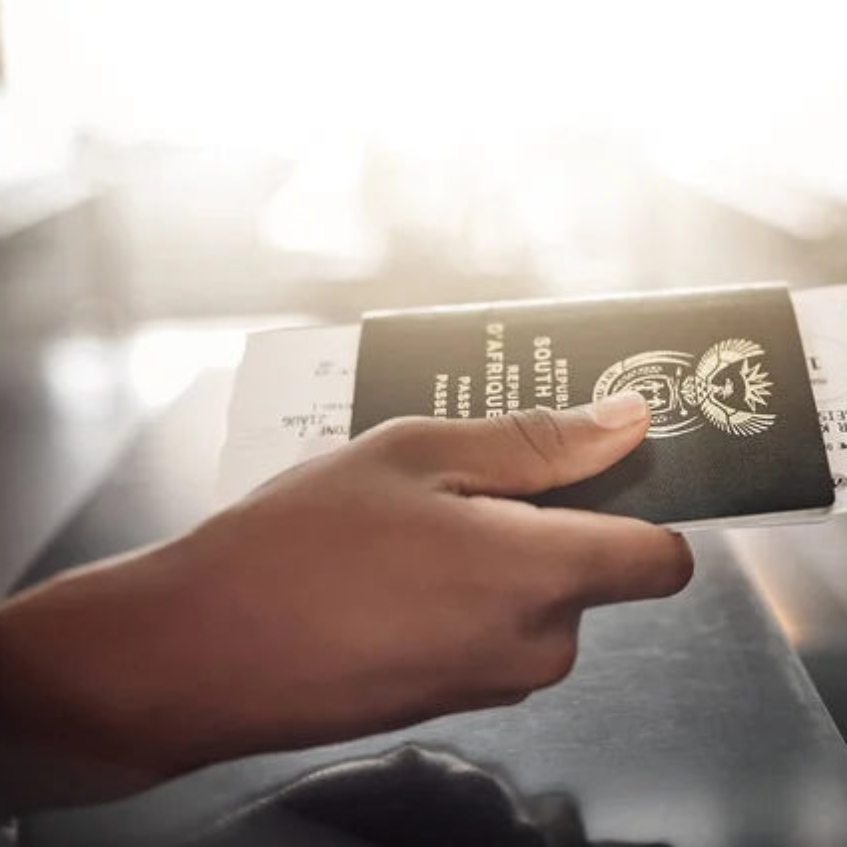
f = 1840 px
<question>What's the depth of the passport cover at (x=614, y=349) in this frame? A rough figure will do.</question>
<answer>492 mm.</answer>
<question>the depth at the spot at pixel (x=375, y=672)? A rough figure will do.</question>
<answer>423 mm.</answer>
<question>Is the spot at pixel (x=652, y=632) more in the foreground than the spot at pixel (x=397, y=702)?</question>
<answer>No.</answer>
<question>If I'm looking through this camera, how far away is the spot at pixel (x=377, y=473)? A rough figure will do.</question>
<answer>434 mm.</answer>
